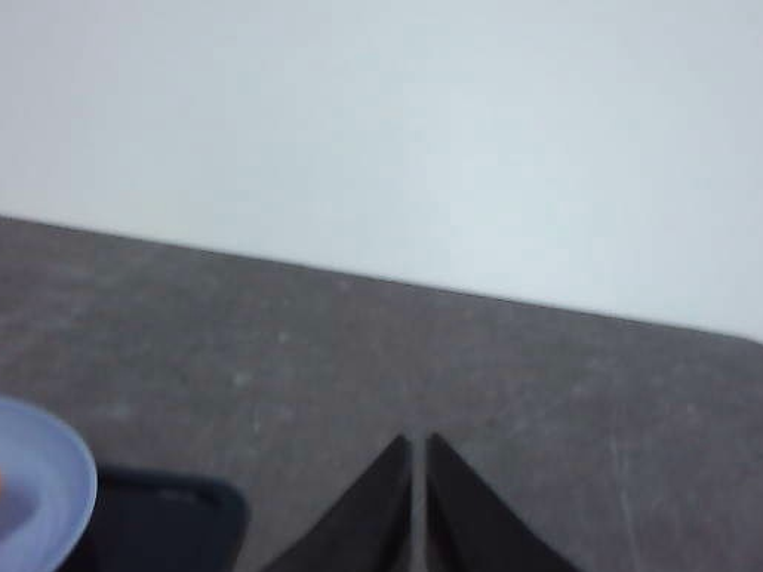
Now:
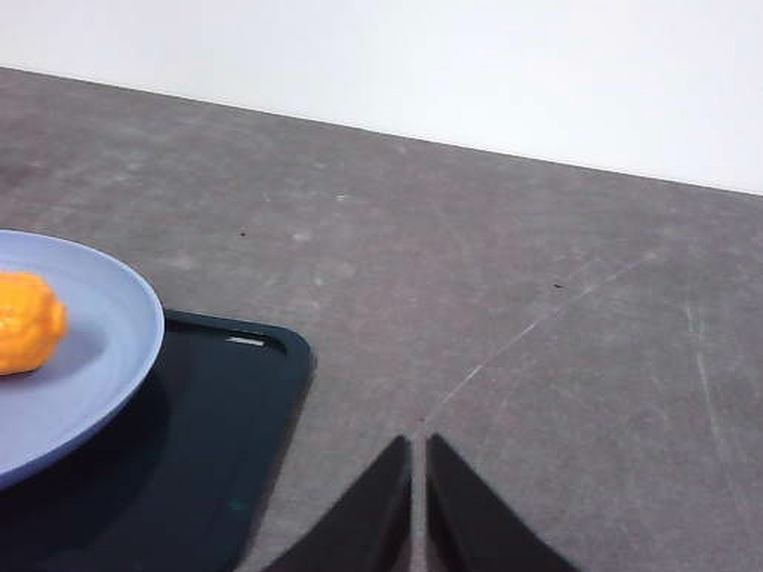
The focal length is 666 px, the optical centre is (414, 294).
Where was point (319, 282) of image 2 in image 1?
[257, 427]
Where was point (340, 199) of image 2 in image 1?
[281, 339]
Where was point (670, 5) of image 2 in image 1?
[584, 160]
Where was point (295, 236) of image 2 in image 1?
[236, 379]
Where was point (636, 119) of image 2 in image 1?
[561, 258]
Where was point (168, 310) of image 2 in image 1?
[103, 467]
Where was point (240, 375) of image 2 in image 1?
[172, 534]
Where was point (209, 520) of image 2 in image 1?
out of view
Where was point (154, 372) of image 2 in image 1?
[86, 536]
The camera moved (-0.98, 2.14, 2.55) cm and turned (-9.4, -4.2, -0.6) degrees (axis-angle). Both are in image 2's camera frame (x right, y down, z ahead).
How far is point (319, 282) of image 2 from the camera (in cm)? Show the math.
Same point in image 1: (257, 427)
Lens distortion: small
Corrected for the turn = (257, 427) rotated by (9.4, 4.2, 0.6) degrees = (309, 314)
Parallax in y = 314 − 282 = 32 px
Pixels from centre = 314 − 294 = 20 px
Depth = (focal length × move down − pixels from centre × move ahead) ÷ parallax = (666 × 2.14 − 20 × 2.55) ÷ 32 = (1425.24 − 51) ÷ 32 = 1374.24 ÷ 32 = 42.9 cm
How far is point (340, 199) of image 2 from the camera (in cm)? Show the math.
Same point in image 1: (281, 339)
Lens distortion: small
Corrected for the turn = (281, 339) rotated by (9.4, 4.2, 0.6) degrees = (331, 228)
Parallax in y = 228 − 199 = 29 px
Pixels from centre = 228 − 294 = -66 px
Depth = (focal length × move down − pixels from centre × move ahead) ÷ parallax = (666 × 2.14 − (-66) × 2.55) ÷ 29 = (1425.24 − (-168.3)) ÷ 29 = 1593.54 ÷ 29 = 54.9 cm
